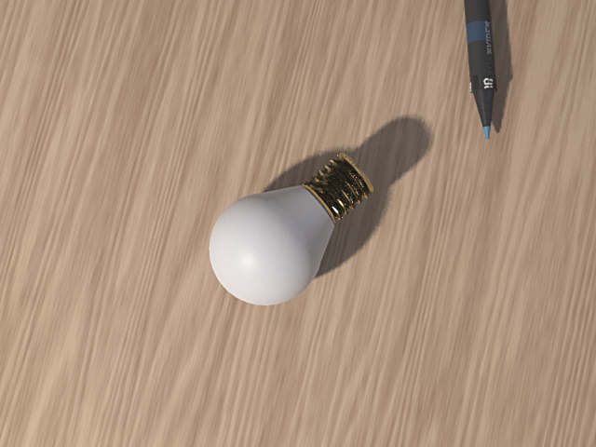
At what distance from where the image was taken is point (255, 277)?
0.528 m

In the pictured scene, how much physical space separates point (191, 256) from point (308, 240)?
72 mm

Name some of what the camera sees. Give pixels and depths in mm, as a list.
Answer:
- bulb (283, 234): 527 mm

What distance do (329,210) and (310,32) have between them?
107 mm

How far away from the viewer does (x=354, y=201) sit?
0.557 metres

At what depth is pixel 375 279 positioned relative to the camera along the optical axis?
578 millimetres

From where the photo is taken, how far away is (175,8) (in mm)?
597

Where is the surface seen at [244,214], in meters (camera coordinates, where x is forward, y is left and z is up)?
(0.532, 0.025, 0.004)

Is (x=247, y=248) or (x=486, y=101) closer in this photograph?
(x=247, y=248)

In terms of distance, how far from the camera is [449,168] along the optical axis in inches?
23.19

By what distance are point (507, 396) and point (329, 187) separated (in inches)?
5.44

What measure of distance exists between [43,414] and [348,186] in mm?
185

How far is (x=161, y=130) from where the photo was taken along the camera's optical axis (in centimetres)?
58.6

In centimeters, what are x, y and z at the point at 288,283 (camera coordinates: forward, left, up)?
(53.3, 0.5, -2.8)

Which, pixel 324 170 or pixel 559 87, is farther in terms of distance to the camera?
pixel 559 87

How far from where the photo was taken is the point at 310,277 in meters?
0.541

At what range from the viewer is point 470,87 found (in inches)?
23.19
